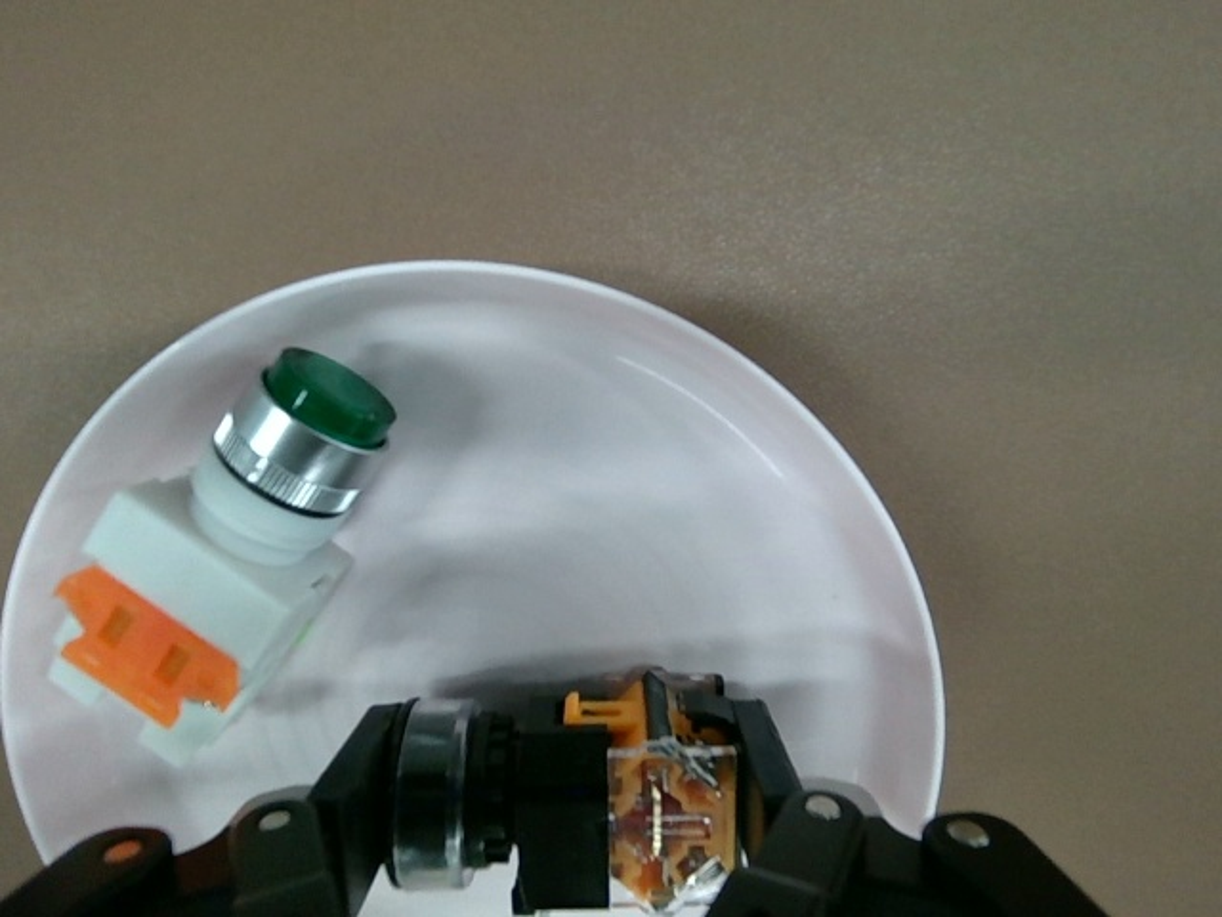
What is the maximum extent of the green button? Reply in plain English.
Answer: The longest visible dimension of the green button is 2.2 cm.
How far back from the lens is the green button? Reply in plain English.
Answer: The green button lies at roughly 12.8 cm from the camera.
